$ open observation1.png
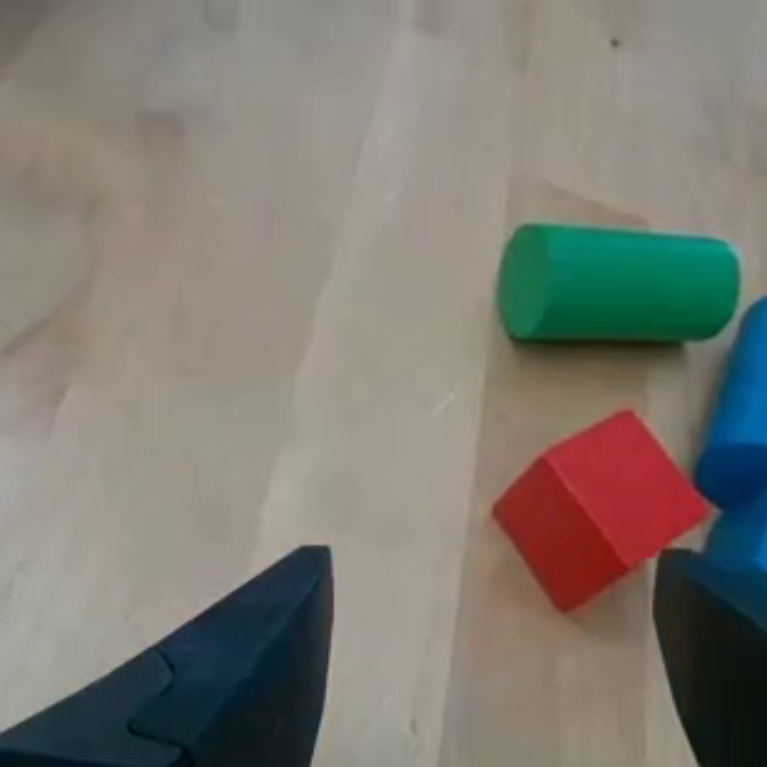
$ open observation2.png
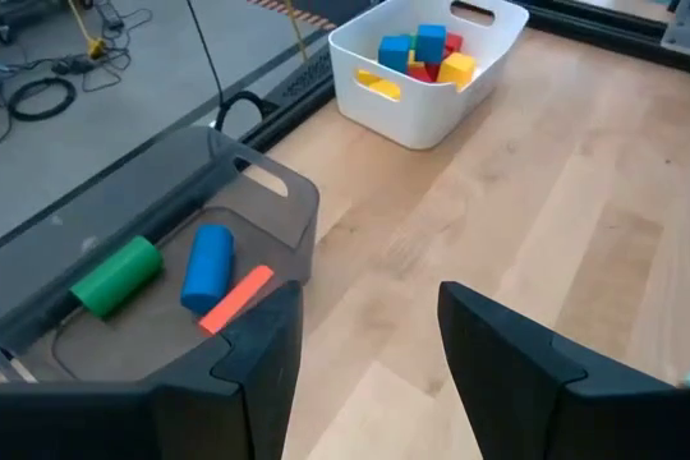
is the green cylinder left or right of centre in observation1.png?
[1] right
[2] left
[1] right
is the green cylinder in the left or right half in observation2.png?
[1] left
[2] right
[1] left
